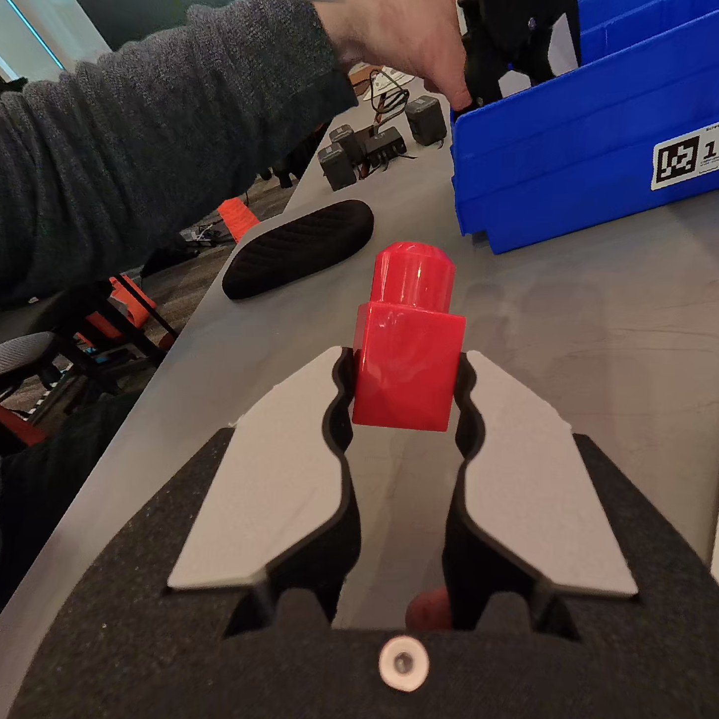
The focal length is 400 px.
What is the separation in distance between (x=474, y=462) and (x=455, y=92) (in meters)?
0.307

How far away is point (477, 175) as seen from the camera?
0.267 meters

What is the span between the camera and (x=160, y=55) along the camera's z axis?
319 mm

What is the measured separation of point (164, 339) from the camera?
2441 mm

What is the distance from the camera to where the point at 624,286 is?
9.09 inches

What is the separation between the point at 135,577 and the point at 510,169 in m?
0.286

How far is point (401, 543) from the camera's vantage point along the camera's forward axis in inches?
7.03

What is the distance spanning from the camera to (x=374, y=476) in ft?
0.697

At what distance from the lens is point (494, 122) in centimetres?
24.3

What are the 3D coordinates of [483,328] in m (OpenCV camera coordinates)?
(0.083, -0.019, 0.260)

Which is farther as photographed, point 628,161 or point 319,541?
point 628,161

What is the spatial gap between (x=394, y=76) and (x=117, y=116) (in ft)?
4.118

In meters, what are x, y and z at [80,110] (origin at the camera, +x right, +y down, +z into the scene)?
(-0.201, -0.180, 0.332)

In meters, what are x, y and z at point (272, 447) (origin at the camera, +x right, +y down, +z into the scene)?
(-0.018, 0.020, 0.087)

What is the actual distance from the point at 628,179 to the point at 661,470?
0.665 feet

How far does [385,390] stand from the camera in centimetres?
12.3

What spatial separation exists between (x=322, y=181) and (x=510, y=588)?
2.954 feet

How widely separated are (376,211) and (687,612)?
482mm

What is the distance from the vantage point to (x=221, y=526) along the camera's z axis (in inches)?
2.77
